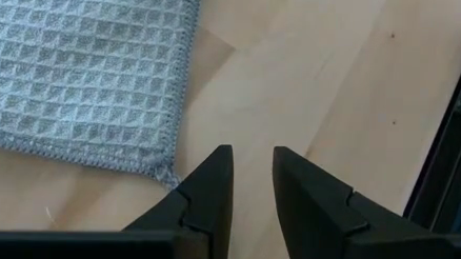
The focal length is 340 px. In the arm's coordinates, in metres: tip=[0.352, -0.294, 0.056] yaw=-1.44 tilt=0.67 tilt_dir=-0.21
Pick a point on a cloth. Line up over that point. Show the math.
Cloth: at (41, 0)
Spot straight below the gripper: (220, 173)
Offset right in the picture ≈ -0.080 m
Offset up in the picture ≈ 0.072 m
Picture right, in the arm's axes = (cos(yaw), sin(yaw)) = (cos(-1.44), sin(-1.44)) = (0.130, -0.991)
Picture up, in the arm's axes = (-sin(yaw), cos(yaw)) = (0.991, 0.130)
Move = offset right * picture right + offset up * picture up = -0.080 * (0.130, -0.991) + 0.072 * (0.991, 0.130) = (0.061, 0.089) m
Goal = tip + move = (0.352, -0.294) + (0.061, 0.089) = (0.413, -0.205) m
Length of the move = sqrt(0.061^2 + 0.089^2) = 0.108 m
Already lined up (within 0.02 m)? 0.108 >= 0.02, so no
